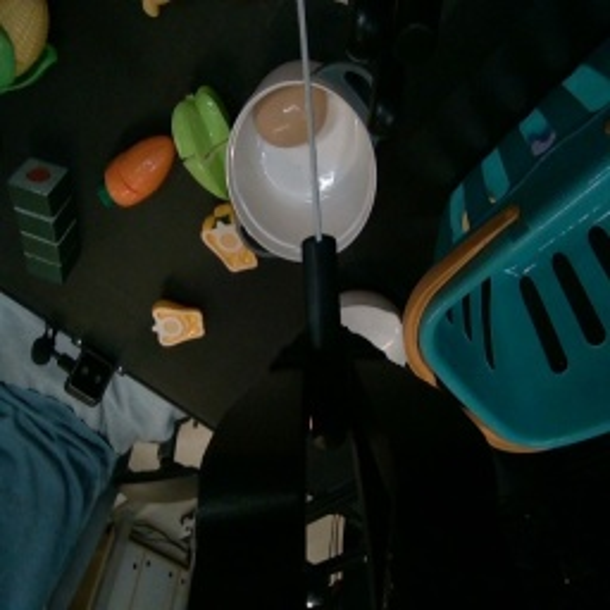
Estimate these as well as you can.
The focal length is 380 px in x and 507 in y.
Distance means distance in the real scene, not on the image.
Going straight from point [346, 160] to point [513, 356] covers 210 millimeters.
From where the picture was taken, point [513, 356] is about 354 millimeters away.
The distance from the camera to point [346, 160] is 331 millimeters.
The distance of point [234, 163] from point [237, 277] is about 143 millimeters.
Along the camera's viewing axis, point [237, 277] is 421 millimeters out.
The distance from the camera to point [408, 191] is 348 millimeters.
